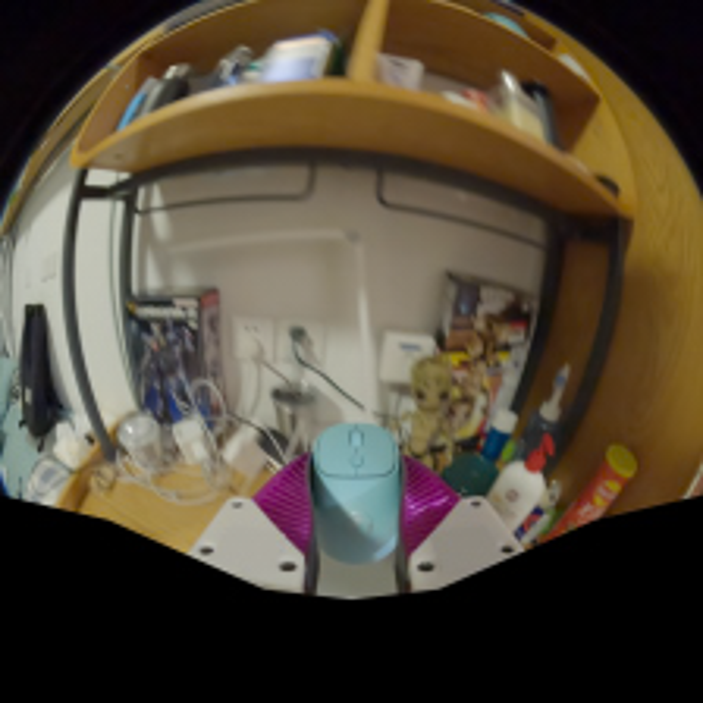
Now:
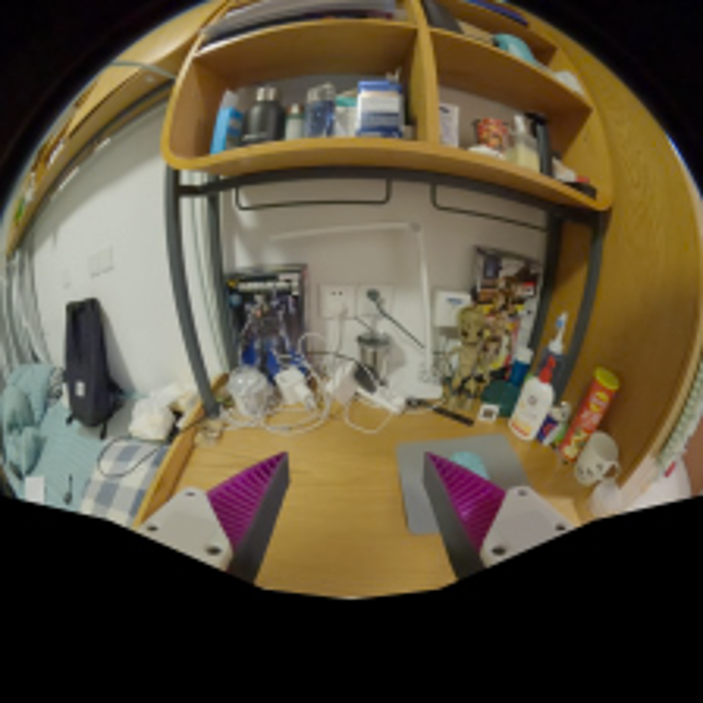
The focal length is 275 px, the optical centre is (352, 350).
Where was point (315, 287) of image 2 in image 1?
[226, 318]
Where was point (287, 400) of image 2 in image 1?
[185, 458]
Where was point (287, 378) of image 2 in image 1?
[184, 431]
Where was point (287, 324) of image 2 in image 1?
[184, 365]
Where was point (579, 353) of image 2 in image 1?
[583, 419]
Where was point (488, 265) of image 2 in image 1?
[461, 297]
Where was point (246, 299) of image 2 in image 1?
[142, 328]
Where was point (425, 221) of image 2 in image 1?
[375, 233]
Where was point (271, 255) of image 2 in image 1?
[180, 274]
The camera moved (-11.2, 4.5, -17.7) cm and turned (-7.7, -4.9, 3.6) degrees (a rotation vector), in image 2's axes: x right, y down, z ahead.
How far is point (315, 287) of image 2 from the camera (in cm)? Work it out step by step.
Match in image 1: (226, 318)
Lens distortion: too large to triangulate
Estimated depth ≈ 67.3 cm
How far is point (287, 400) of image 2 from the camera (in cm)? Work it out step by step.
Match in image 1: (185, 458)
Lens distortion: too large to triangulate
Estimated depth ≈ 65.5 cm
